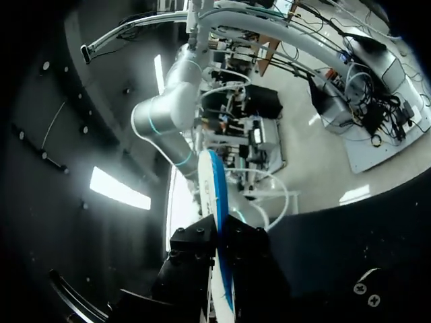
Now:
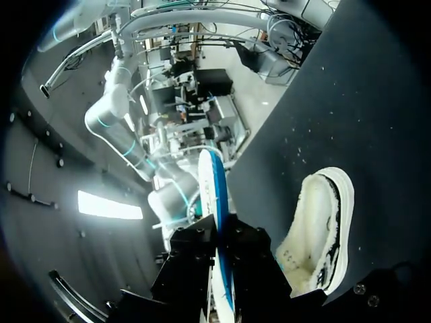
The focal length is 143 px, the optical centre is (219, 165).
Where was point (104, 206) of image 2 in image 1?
[115, 189]
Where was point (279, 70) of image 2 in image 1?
[342, 121]
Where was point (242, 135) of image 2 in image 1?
[277, 165]
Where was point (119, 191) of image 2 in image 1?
[134, 176]
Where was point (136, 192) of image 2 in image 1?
[150, 182]
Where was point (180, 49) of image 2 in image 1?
[235, 56]
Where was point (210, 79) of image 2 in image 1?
[261, 98]
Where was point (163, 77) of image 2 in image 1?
[209, 78]
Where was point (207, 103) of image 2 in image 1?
[250, 121]
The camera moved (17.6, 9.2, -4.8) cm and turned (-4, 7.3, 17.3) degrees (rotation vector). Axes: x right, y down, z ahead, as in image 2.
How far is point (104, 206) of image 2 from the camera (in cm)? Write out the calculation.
Match in image 1: (115, 189)
Lens distortion: too large to triangulate
Depth ≈ 165.6 cm
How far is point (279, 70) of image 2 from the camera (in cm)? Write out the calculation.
Match in image 1: (342, 121)
Lens distortion: too large to triangulate
Depth ≈ 72.6 cm
